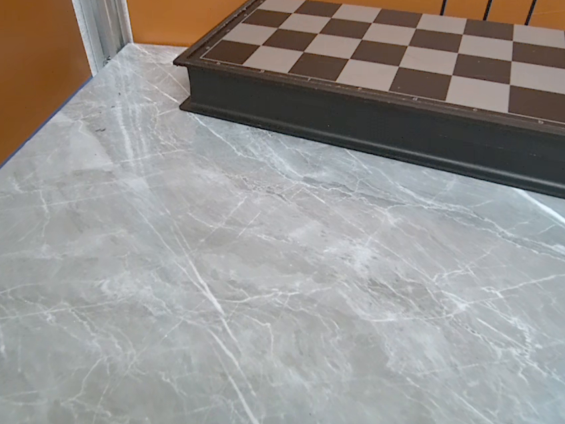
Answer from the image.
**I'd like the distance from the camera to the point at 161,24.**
About 49.6 cm.

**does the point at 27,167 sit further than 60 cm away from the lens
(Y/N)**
N.

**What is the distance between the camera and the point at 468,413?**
About 19.3 cm.

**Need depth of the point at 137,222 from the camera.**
About 27.2 cm.

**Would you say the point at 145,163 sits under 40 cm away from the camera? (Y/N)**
Y.

